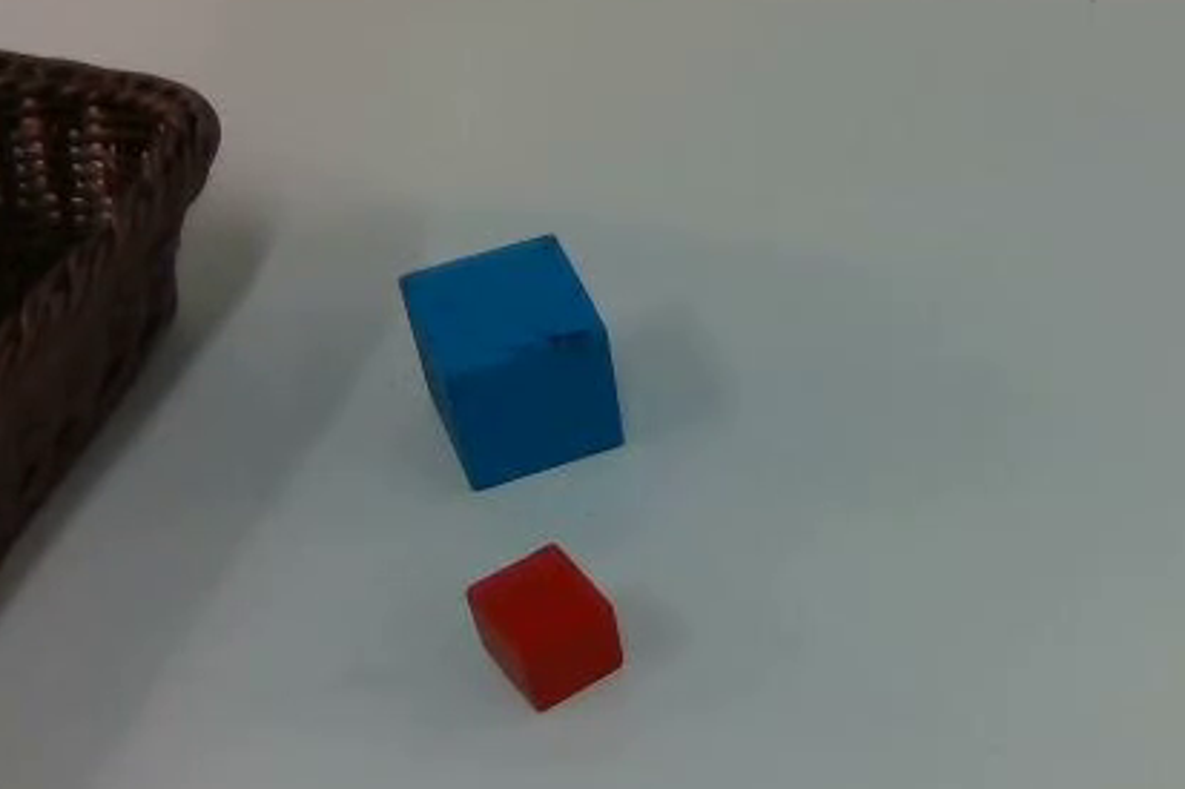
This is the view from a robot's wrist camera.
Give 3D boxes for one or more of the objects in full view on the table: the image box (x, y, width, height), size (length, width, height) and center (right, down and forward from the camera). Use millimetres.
- red cube: [468, 542, 155, 170]; [33, 30, 27]; [-12, 67, 477] mm
- blue cube: [402, 235, 221, 256]; [52, 46, 52]; [-23, -5, 540] mm

